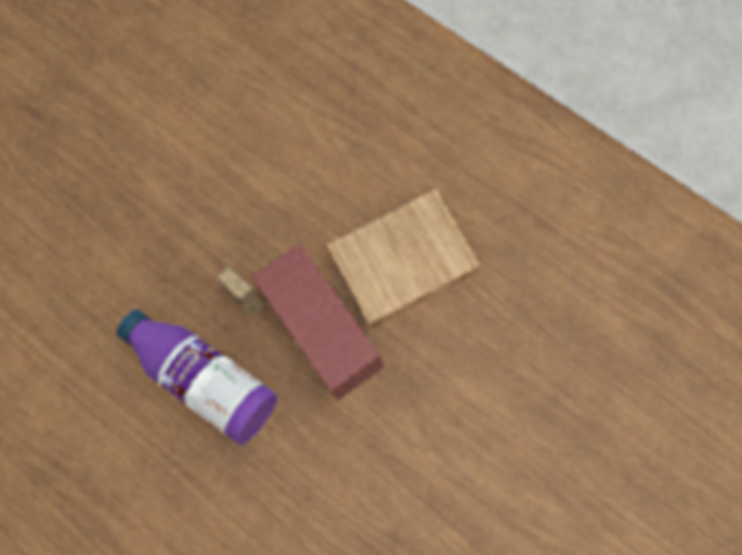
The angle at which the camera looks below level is 72 deg.
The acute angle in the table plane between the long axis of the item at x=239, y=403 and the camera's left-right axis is 37 deg.
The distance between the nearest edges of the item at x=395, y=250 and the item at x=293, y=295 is 0.010 m.
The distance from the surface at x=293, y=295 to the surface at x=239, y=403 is 0.102 m.
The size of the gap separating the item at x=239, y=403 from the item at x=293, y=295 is 0.039 m.
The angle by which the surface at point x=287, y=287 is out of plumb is 90 deg.
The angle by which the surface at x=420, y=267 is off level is 0 deg.
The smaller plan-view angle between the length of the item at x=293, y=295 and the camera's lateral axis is 55 deg.
